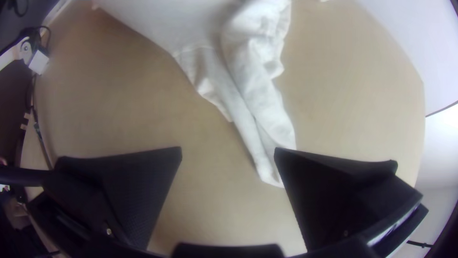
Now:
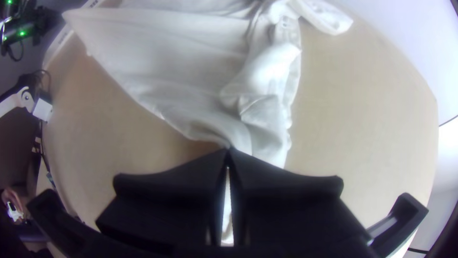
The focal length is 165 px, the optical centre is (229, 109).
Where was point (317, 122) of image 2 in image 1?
[305, 58]
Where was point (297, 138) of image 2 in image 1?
[286, 67]
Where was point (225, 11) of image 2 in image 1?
out of view
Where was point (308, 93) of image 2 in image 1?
[296, 36]
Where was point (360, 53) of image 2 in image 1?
[345, 19]
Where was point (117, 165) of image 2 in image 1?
[110, 92]
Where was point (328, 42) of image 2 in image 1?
[316, 6]
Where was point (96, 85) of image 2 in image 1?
[99, 30]
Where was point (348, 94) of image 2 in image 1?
[332, 44]
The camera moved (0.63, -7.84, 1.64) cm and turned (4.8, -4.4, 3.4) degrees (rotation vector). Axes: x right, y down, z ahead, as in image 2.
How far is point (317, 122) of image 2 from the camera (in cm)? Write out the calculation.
In image 1: (305, 58)
Lens distortion: too large to triangulate
Depth ≈ 18.7 cm
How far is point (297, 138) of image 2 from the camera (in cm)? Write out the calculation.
In image 1: (286, 67)
Lens distortion: too large to triangulate
Depth ≈ 18.3 cm
